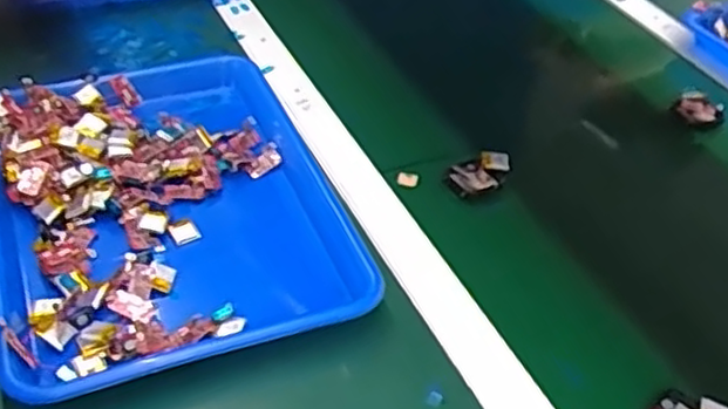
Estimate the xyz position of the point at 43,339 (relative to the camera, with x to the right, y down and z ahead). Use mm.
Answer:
(-202, 85, 502)

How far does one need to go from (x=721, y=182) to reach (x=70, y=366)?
111.7 centimetres

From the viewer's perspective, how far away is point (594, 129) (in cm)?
135.7

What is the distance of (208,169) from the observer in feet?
2.074

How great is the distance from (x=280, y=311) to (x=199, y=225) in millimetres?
110

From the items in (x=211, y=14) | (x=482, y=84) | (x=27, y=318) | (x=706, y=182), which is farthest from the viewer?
(x=482, y=84)

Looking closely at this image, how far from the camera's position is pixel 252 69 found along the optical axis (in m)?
0.709

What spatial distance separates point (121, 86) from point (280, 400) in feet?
1.101

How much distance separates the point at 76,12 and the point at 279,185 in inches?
13.27

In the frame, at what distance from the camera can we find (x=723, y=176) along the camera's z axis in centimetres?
130.9

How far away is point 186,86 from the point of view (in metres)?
0.715

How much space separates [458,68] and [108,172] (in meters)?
1.044

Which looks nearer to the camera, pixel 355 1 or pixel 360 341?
pixel 360 341

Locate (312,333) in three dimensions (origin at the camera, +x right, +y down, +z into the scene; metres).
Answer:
(-0.034, 0.084, 0.524)

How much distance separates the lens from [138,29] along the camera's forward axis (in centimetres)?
79.5

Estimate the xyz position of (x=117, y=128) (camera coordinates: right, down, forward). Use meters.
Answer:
(-0.199, -0.062, 0.647)

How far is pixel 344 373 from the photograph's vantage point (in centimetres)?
51.8

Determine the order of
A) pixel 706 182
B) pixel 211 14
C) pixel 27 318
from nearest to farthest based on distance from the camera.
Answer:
pixel 27 318 → pixel 211 14 → pixel 706 182

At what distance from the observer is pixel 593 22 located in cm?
113.9

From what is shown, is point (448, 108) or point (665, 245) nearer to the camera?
point (665, 245)

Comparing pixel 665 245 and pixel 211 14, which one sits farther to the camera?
pixel 665 245

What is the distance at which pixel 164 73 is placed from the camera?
27.99 inches

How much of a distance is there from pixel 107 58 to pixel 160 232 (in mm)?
263
